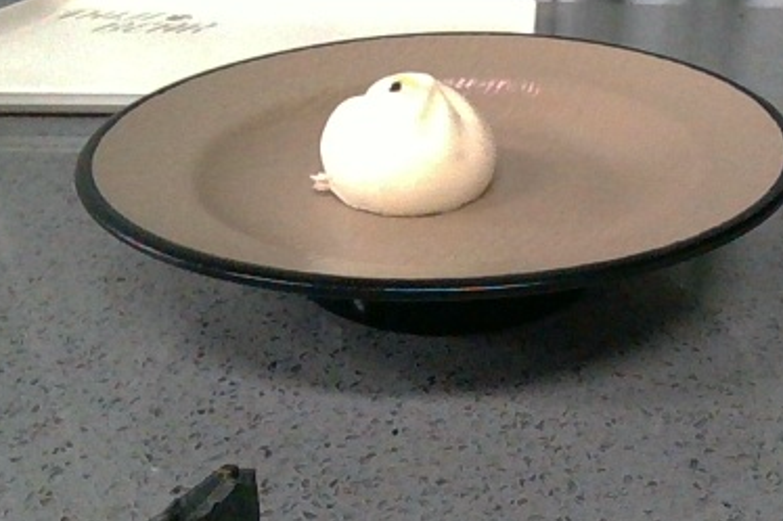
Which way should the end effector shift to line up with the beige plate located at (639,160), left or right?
right
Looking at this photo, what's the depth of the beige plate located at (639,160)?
309 millimeters
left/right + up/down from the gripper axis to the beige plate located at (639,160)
right 39 millimeters and down 38 millimeters
